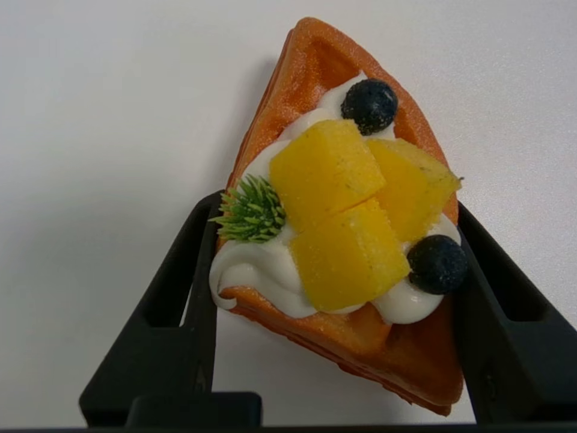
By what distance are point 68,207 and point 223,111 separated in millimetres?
61

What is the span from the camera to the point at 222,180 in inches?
5.20

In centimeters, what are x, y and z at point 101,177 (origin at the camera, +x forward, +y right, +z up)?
(13.3, -6.3, 1.3)

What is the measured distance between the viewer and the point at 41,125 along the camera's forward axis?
134 mm

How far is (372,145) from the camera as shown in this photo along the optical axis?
0.084m

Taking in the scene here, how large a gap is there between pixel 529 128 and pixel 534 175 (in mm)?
16

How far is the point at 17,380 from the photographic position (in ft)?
0.424

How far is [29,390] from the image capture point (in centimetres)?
12.9

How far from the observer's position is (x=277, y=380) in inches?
5.05

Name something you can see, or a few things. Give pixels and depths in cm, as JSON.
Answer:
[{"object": "bread", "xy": [344, 228], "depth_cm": 7.9}]

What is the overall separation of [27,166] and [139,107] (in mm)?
43

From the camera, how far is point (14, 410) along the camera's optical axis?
0.129 m

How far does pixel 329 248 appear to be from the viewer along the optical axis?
0.081m

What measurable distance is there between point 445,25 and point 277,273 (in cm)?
10.9

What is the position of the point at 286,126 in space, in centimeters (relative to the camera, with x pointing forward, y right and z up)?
(9.9, 0.0, 2.3)

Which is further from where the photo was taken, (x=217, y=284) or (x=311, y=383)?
(x=311, y=383)

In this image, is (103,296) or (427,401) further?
(103,296)
